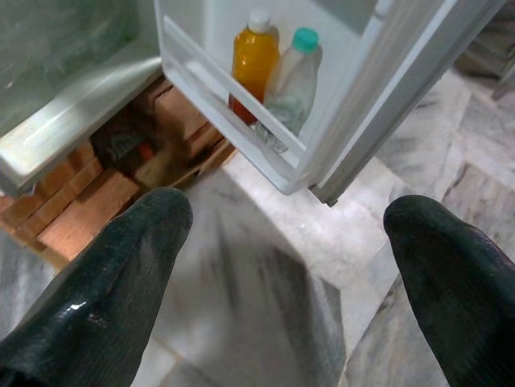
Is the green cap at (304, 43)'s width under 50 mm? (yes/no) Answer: Yes.
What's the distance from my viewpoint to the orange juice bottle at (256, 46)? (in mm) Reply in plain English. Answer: From where the picture was taken, the orange juice bottle at (256, 46) is about 426 mm away.
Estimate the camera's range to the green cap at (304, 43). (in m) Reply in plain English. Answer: Relative to the camera, the green cap at (304, 43) sits at a depth of 0.374 m.
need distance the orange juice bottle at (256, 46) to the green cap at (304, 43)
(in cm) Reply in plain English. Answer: The orange juice bottle at (256, 46) and the green cap at (304, 43) sit about 7.9 cm from each other.
